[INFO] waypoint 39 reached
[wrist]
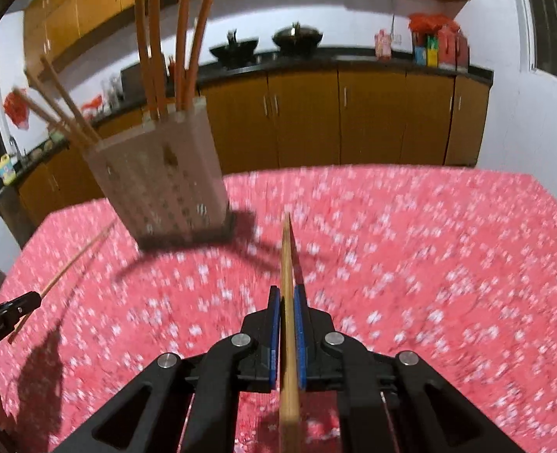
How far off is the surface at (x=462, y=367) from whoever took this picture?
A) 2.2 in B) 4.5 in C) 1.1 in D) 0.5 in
B)
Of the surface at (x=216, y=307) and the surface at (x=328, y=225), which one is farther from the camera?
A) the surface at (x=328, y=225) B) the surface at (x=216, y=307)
A)
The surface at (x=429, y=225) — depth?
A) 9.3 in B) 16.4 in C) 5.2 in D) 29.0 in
A)
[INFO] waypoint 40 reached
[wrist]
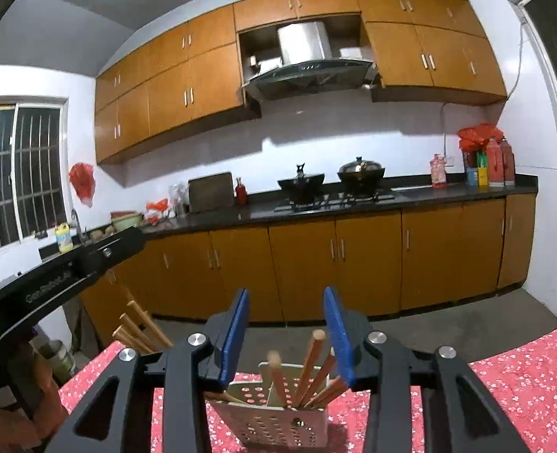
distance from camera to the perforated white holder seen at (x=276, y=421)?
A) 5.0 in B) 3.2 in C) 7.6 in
C)
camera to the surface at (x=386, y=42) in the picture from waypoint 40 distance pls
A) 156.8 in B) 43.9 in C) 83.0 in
B)
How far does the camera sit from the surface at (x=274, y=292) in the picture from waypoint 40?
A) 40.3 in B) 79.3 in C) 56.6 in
C)
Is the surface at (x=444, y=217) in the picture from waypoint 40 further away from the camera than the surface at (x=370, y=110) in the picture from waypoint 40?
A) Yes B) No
B)
